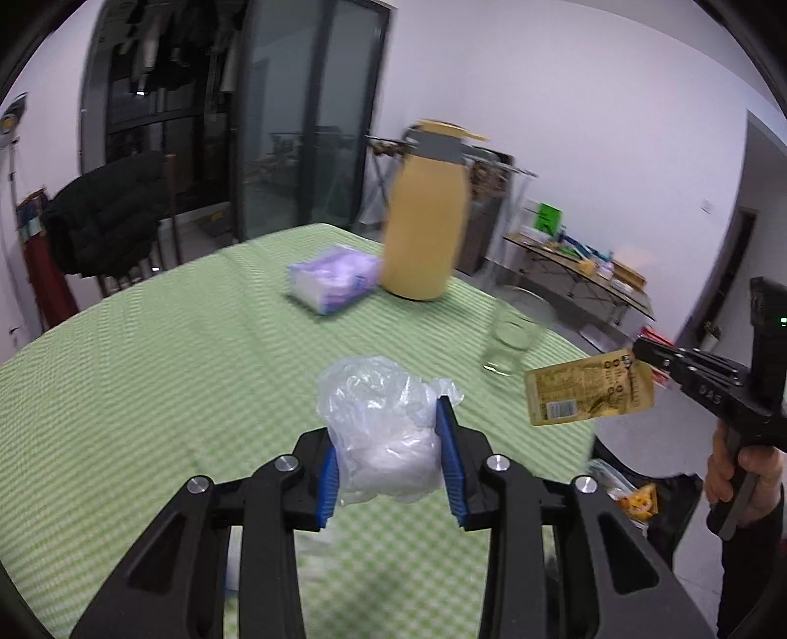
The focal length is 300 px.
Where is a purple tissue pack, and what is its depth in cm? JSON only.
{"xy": [335, 278], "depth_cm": 44.0}
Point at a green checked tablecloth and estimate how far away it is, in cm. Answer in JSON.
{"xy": [172, 369], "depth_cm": 32.2}
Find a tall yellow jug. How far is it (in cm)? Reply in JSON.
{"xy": [426, 217], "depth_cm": 44.9}
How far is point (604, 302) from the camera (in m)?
1.924
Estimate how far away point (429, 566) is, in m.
0.200
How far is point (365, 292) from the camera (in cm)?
51.6
